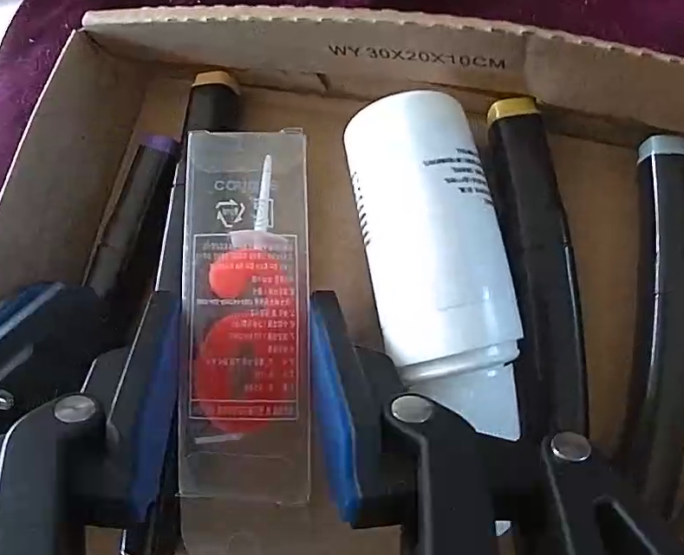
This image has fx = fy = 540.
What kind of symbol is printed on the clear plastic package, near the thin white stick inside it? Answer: It has a recycling symbol made of arrows in a triangle.
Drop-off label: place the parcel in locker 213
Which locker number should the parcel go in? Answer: Locker 213
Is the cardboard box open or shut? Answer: The cardboard box is open.
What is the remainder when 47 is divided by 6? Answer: 5
what is distance between the point at <68, 317> and the white bottle near <433, 232>
Answer in millimeters. Leave out the unit. Answer: 88
Give me the range from the camera to the point at <65, 61>. Answer in millimeters. Leave out the unit. Answer: 131
the gold-capped marker near <210, 119> vs the white bottle near <433, 232>, which is further away Answer: gold-capped marker
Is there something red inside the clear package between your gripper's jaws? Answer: Yes, there is.
Need the farther of the point at <399, 202> and the point at <19, 135> from the camera. Answer: point at <19, 135>
